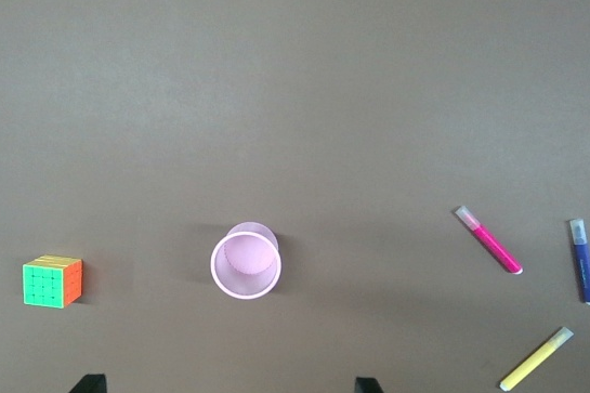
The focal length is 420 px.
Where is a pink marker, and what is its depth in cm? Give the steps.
Location: (490, 243)
Edges: (458, 208), (520, 273)
Span in pixels = sqrt((520 - 458)^2 + (273 - 208)^2) = 90 px
Physical span: about 13.4 cm
Depth = focal length * physical span / span in pixels = 420 * 13.4 / 90 = 62.5 cm
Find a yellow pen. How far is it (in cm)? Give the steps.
Location: (563, 335)
Edges: (501, 389), (569, 329)
Span in pixels = sqrt((569 - 501)^2 + (389 - 329)^2) = 91 px
Physical span: about 13.3 cm
Depth = focal length * physical span / span in pixels = 420 * 13.3 / 91 = 61.4 cm
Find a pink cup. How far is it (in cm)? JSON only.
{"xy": [246, 259], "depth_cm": 62.8}
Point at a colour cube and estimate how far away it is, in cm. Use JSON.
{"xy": [51, 277], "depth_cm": 59.5}
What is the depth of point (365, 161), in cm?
59.4
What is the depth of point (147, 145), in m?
0.605
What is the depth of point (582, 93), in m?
0.560
